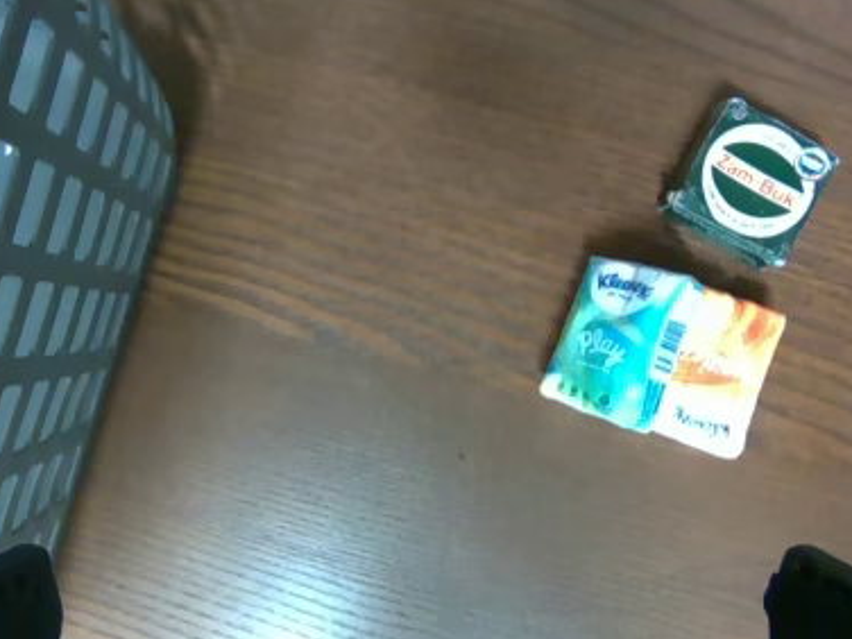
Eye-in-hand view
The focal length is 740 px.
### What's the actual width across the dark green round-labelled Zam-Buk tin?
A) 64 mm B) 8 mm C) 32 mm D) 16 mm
A

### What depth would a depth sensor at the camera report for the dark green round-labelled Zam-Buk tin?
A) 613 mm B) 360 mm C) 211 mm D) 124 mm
B

